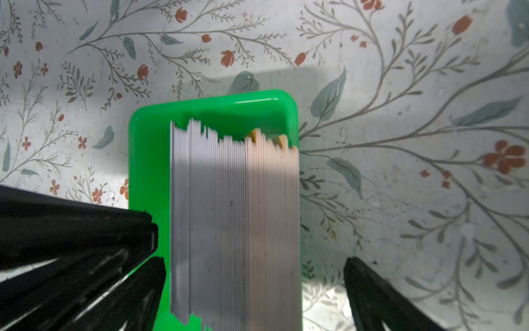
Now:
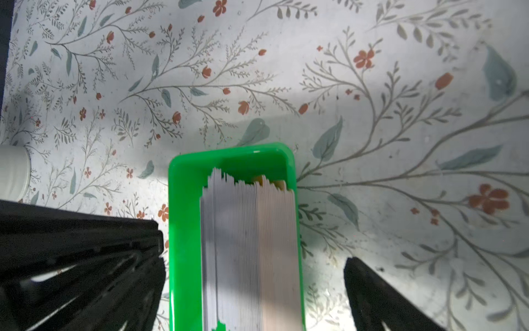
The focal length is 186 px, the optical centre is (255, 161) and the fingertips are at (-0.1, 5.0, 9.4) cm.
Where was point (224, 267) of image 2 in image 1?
[201, 247]
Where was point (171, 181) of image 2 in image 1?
[132, 140]
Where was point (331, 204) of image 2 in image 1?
[331, 170]
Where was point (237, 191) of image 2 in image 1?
[221, 149]
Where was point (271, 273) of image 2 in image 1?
[263, 253]
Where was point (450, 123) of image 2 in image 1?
[467, 74]
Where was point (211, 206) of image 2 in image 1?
[186, 169]
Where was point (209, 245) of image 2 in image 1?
[181, 218]
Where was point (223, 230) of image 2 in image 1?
[201, 199]
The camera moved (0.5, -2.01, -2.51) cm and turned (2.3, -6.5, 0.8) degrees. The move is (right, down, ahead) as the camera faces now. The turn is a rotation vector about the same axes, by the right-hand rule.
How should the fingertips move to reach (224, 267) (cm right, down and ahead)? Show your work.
In image 1: (201, 247)
Lens distortion: small, but non-square pixels can throw off triangulation
Depth by eye ~ 10.9 cm
Right of the camera ~ -1.8 cm
Down from the camera ~ 5.8 cm
From the fingertips = (right, down, depth) - fingertips = (-1.8, 5.8, 10.9) - (-0.1, 5.0, 9.4) = (-1.7, 0.8, 1.5) cm
Is that point where the fingertips would close? maybe
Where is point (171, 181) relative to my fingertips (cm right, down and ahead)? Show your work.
In image 1: (132, 140)
Lens distortion: small, but non-square pixels can throw off triangulation
Depth by eye ~ 13.8 cm
Right of the camera = (x - centre x) * depth / focal length = (171 - 255) * 13.8 / 186 = -6.2 cm
Down from the camera = (y - centre y) * depth / focal length = (181 - 161) * 13.8 / 186 = 1.5 cm
From the fingertips = (right, down, depth) - fingertips = (-6.2, 1.5, 13.8) - (-0.1, 5.0, 9.4) = (-6.1, -3.5, 4.4) cm
Is that point where the fingertips would close? no
